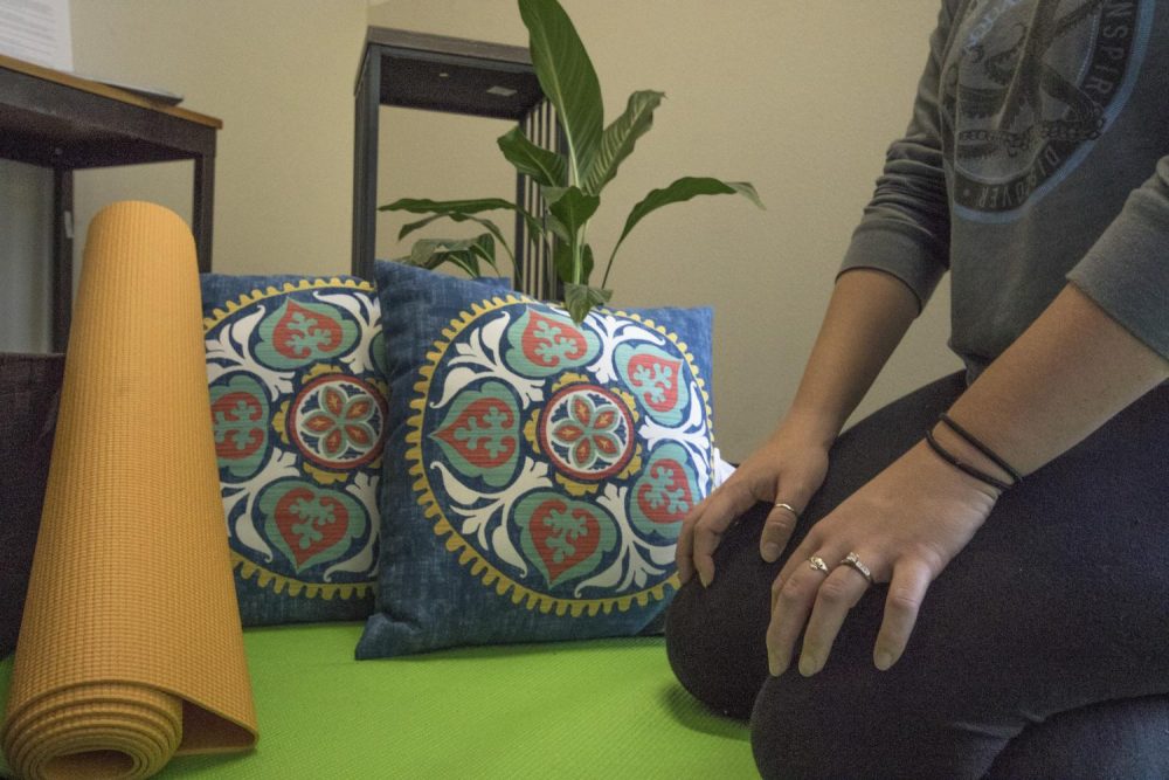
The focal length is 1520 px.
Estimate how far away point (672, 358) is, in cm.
201.9
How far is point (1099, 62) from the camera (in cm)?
151.6
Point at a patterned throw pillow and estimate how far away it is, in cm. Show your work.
Pixel: (532, 467)
Opposite edges: (469, 642), (595, 312)
Size in pixels = √((595 − 469)² + (642 − 312)²) = 353 px
Actual size ≈ 44.0 cm
Distance from the camera = focal length × actual size / size in pixels = 1520 × 44.0 / 353 = 189.5 cm
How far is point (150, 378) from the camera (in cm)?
168.9
